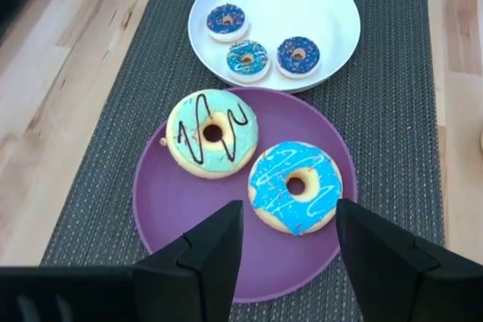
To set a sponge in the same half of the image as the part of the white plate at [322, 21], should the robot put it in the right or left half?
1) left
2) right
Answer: 2
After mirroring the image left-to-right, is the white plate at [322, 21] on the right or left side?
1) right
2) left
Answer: 2
